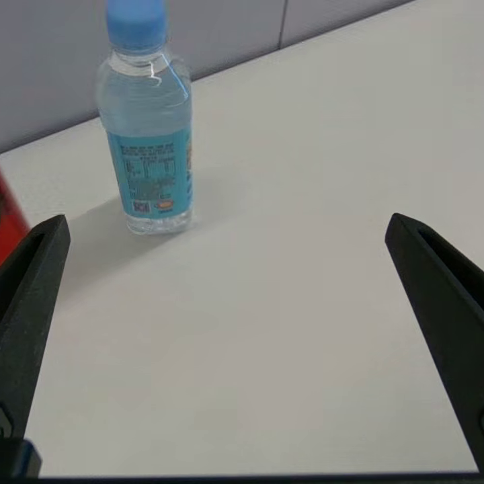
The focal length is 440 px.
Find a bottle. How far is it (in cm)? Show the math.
Pixel: (144, 78)
Opposite edges: (100, 117), (191, 116)
Size in pixels = √((191 - 100)² + (117 - 116)²) = 91 px
Actual size ≈ 5.7 cm
Depth = focal length · actual size / size in pixels = 440 · 5.7 / 91 = 27.6 cm
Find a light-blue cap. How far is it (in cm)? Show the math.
Pixel: (132, 21)
Opposite edges: (107, 26), (166, 26)
Size in pixels = 166 - 107 = 59 px
Actual size ≈ 3.2 cm
Depth = focal length · actual size / size in pixels = 440 · 3.2 / 59 = 23.9 cm
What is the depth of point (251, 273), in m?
0.344
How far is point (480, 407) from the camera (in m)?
0.082
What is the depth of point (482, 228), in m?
0.368
